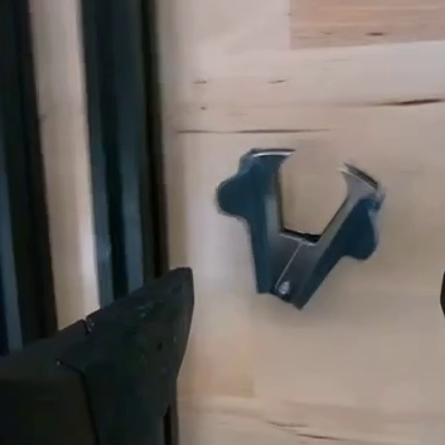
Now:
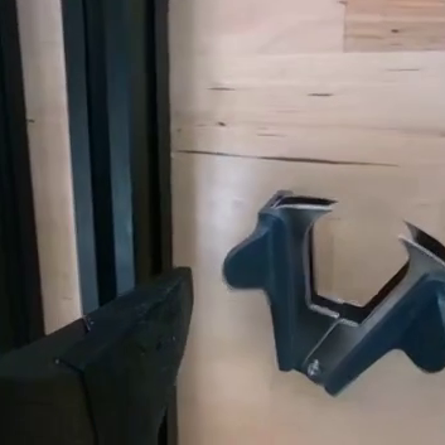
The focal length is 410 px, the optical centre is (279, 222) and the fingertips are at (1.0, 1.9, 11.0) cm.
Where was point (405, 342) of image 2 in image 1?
[349, 248]
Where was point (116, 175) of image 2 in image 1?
[125, 151]
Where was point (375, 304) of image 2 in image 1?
[327, 228]
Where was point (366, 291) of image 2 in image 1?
[321, 224]
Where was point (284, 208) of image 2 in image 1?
[257, 156]
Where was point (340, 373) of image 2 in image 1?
[306, 288]
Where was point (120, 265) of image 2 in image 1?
[128, 222]
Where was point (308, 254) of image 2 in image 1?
[276, 193]
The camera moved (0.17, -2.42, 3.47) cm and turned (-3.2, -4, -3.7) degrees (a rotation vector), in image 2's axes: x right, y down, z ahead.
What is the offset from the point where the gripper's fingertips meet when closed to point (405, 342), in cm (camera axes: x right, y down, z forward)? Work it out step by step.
In image 1: (349, 248)
Lens distortion: small
Without the rotation = (349, 248) rotated by (3.2, 4, 3.7) degrees = (378, 231)
Parallax in y = 231 - 342 = -111 px
Pixels from centre = 231 - 222 = 9 px
Depth = (focal length * move down - pixels from centre * move ahead) / parallax = (410 * (-2.42) - 9 * 3.47) / (-111) = (-992.2 - 31.23) / (-111) = -1023.43 / (-111) = 9.2 cm
Right of the camera = (x - centre x) * depth / focal length = (405 - 279) * 9.2 / 410 = 2.8 cm
Down from the camera = (y - centre y) * depth / focal length = (342 - 222) * 9.2 / 410 = 2.7 cm
From the fingertips = (right, down, depth) - fingertips = (2.8, 2.7, 9.2) - (1.0, 1.9, 11.0) = (1.8, 0.8, -1.8) cm
If I closed now, would that point be between the fingertips? yes
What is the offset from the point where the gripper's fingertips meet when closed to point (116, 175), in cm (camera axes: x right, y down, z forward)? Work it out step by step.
In image 1: (125, 151)
Lens distortion: small
Without the rotation = (125, 151) rotated by (3.2, 4, 3.7) degrees = (161, 120)
Parallax in y = 120 - 175 = -55 px
Pixels from centre = 120 - 222 = -102 px
Depth = (focal length * move down - pixels from centre * move ahead) / parallax = (410 * (-2.42) - (-102) * 3.47) / (-55) = (-992.2 - (-353.94)) / (-55) = -638.26 / (-55) = 11.6 cm
Right of the camera = (x - centre x) * depth / focal length = (116 - 279) * 11.6 / 410 = -4.6 cm
Down from the camera = (y - centre y) * depth / focal length = (175 - 222) * 11.6 / 410 = -1.3 cm
From the fingertips = (right, down, depth) - fingertips = (-4.6, -1.3, 11.6) - (1.0, 1.9, 11.0) = (-5.6, -3.2, 0.6) cm
If I closed now, would that point be between the fingertips? no
